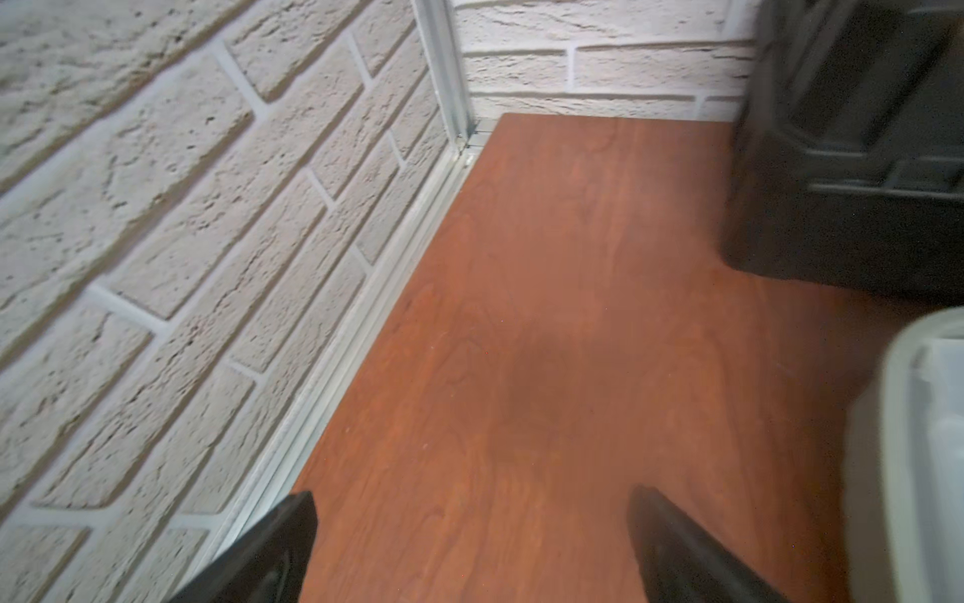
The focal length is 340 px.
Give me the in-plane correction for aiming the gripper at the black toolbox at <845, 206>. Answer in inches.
right: 8.2 inches / up: 2.0 inches
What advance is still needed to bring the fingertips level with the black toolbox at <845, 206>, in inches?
approximately 5.2 inches
